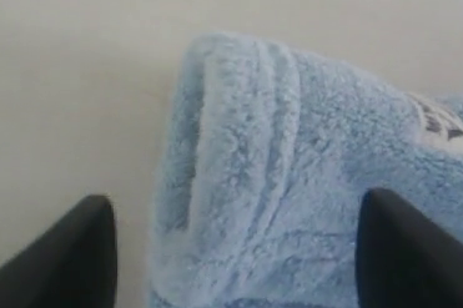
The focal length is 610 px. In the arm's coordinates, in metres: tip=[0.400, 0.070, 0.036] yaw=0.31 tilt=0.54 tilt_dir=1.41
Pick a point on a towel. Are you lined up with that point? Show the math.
Towel: at (265, 255)
Going straight down, the gripper lands at: (228, 256)
Error right in the picture ≈ 0.010 m
Error up in the picture ≈ -0.001 m
Picture right, in the arm's axes = (cos(yaw), sin(yaw)) = (cos(0.31), sin(0.31)) = (0.952, 0.305)
Picture up, in the arm's axes = (-sin(yaw), cos(yaw)) = (-0.305, 0.952)
Move = error right · picture right + error up · picture up = 0.010 · (0.952, 0.305) + (-0.001) · (-0.305, 0.952) = (0.010, 0.002) m
Goal = tip + move = (0.400, 0.070) + (0.010, 0.002) = (0.410, 0.072) m
Distance to move = √(0.010² + 0.002²) = 0.010 m
Lined up (within 0.02 m)? 0.010 < 0.02, so yes
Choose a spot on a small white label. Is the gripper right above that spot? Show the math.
Small white label: at (441, 125)
Going straight down, the gripper lands at: (228, 256)
Error right in the picture ≈ 0.052 m
Error up in the picture ≈ 0.029 m
Picture right, in the arm's axes = (cos(yaw), sin(yaw)) = (cos(0.31), sin(0.31)) = (0.952, 0.305)
Picture up, in the arm's axes = (-sin(yaw), cos(yaw)) = (-0.305, 0.952)
Move = error right · picture right + error up · picture up = 0.052 · (0.952, 0.305) + 0.029 · (-0.305, 0.952) = (0.041, 0.043) m
Goal = tip + move = (0.400, 0.070) + (0.041, 0.043) = (0.441, 0.113) m
Distance to move = √(0.041² + 0.043²) = 0.059 m
Lined up (within 0.02 m)? 0.059 ≥ 0.02, so no
